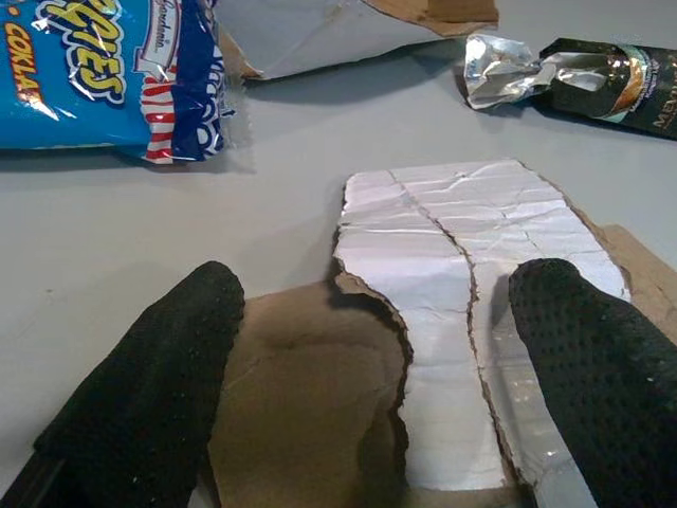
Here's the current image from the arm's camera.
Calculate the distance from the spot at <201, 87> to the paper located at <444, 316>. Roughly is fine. 0.11 metres
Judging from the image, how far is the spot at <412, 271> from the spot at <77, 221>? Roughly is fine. 0.10 metres
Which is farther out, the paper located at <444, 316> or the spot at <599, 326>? the paper located at <444, 316>
